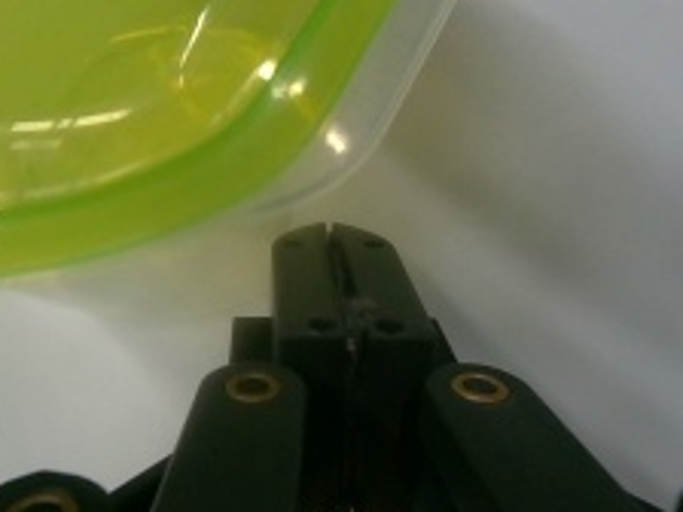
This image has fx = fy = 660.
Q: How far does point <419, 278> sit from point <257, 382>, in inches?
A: 2.2 in
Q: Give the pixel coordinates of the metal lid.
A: I don't see the metal lid anywhere in the frame.
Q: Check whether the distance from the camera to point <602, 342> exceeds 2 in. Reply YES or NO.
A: YES
